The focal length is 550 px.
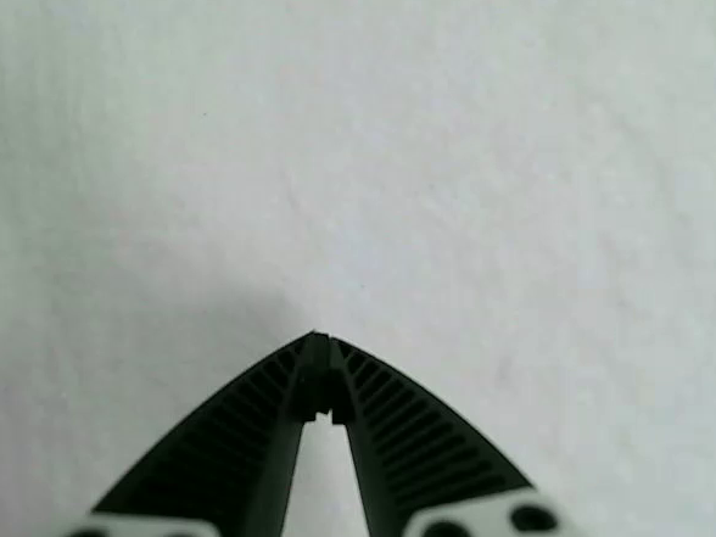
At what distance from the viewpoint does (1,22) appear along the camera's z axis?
0.164 meters

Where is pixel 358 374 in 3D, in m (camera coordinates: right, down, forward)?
(0.000, 0.022, 0.113)

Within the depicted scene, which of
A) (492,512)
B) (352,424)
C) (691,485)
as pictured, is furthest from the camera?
(691,485)

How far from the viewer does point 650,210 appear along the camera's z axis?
0.470ft

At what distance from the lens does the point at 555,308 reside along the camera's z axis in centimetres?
14.5

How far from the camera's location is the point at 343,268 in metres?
0.151

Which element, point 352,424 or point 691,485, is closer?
point 352,424

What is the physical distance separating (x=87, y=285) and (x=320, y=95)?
0.085 m

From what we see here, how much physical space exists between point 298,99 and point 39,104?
77 mm

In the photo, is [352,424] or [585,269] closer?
[352,424]

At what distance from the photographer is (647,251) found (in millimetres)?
143

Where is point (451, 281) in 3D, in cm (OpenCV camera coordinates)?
(2.5, 0.4, 14.8)

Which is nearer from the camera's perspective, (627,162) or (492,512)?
(492,512)

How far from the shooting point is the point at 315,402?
117mm

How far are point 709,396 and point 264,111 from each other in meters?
0.140

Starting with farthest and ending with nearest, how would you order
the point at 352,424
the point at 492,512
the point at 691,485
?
the point at 691,485 → the point at 352,424 → the point at 492,512

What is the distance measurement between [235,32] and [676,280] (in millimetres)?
137

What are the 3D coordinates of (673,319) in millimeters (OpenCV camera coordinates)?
(81, 13, 142)

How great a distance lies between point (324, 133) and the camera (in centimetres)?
15.2

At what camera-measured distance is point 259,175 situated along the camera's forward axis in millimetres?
154

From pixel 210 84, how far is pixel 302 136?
0.101 ft

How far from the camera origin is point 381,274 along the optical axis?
15.0 cm

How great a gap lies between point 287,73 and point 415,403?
0.326 ft
